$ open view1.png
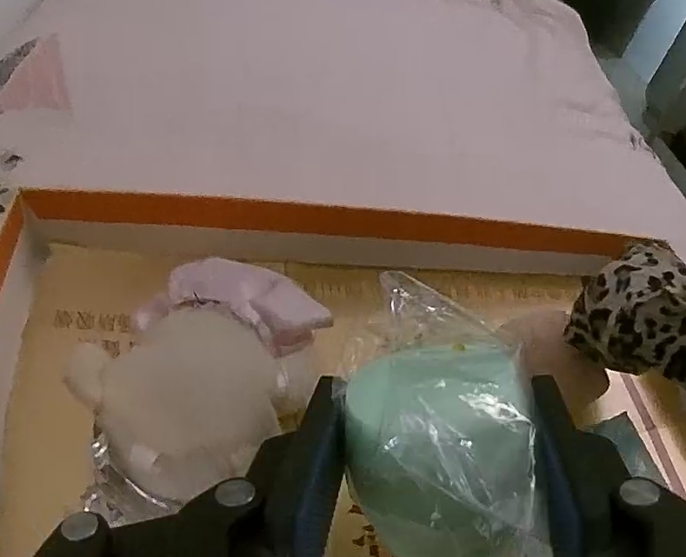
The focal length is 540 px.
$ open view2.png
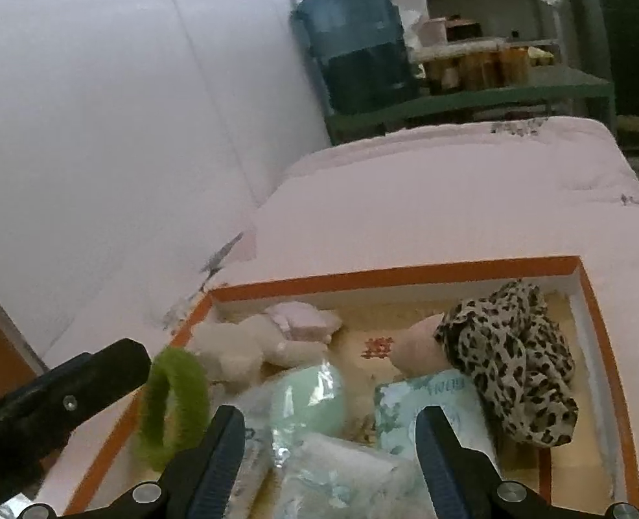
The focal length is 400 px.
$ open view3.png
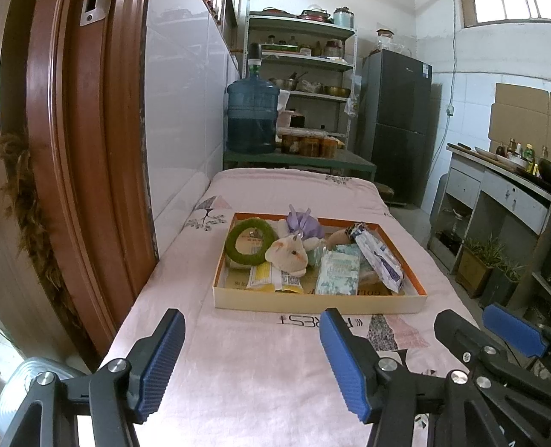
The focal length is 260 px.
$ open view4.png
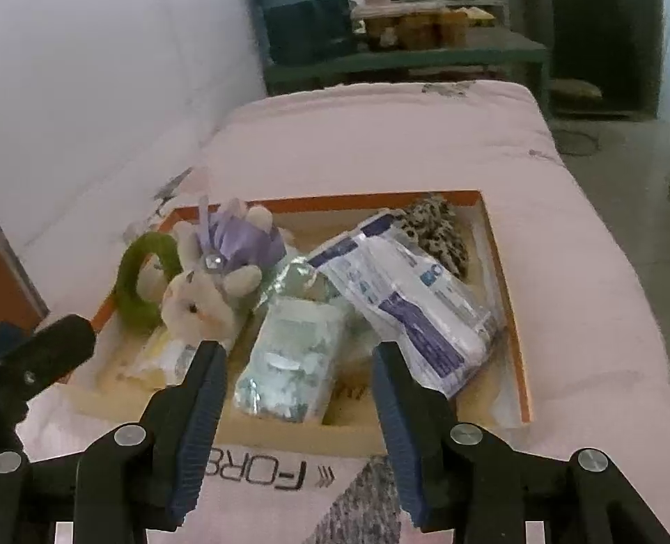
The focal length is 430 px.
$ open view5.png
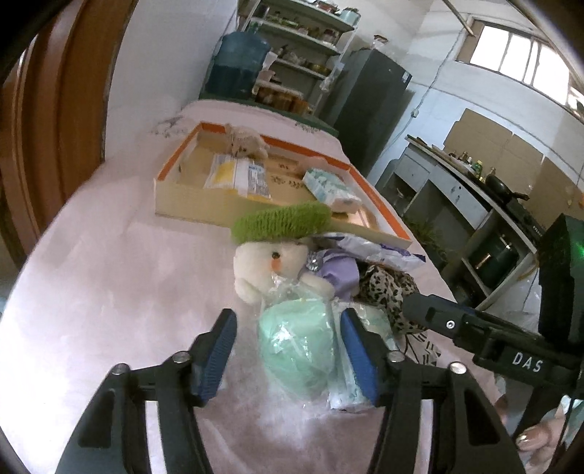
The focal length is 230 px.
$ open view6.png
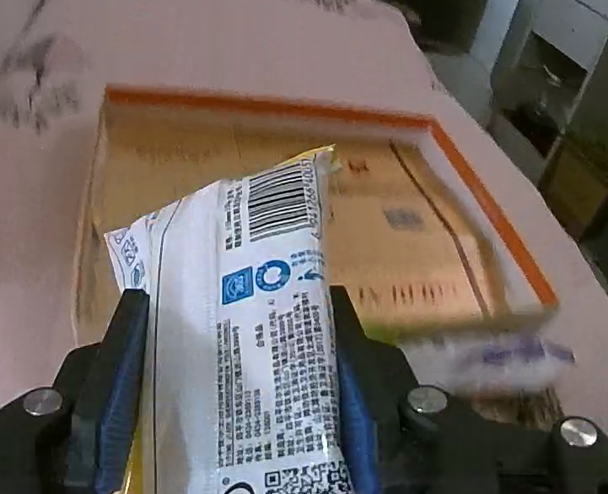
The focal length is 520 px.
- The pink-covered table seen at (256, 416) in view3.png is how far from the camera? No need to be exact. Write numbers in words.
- Seven inches.
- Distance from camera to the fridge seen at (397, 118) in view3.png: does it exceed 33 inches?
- Yes.
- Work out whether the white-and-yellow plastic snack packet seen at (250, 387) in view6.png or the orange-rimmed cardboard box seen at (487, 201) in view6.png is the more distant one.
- The orange-rimmed cardboard box.
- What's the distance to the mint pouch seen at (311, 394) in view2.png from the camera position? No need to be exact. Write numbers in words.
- Eight inches.
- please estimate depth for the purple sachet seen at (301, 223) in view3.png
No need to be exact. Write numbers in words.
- Fifteen inches.
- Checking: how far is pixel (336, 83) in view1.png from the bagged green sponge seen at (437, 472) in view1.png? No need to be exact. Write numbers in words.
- Eleven inches.
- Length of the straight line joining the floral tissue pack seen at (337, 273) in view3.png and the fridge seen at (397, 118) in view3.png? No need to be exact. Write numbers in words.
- Eighty-nine inches.
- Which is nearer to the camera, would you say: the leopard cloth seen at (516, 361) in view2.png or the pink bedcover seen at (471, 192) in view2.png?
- The leopard cloth.
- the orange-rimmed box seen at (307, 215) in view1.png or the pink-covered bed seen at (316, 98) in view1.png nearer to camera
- The orange-rimmed box.
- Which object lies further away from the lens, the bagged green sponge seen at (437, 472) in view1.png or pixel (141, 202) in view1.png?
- Pixel (141, 202) in view1.png.
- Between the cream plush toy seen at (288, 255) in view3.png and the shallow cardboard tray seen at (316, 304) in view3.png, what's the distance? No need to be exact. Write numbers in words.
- Three inches.
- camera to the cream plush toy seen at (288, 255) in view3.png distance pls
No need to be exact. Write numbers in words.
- Fourteen inches.
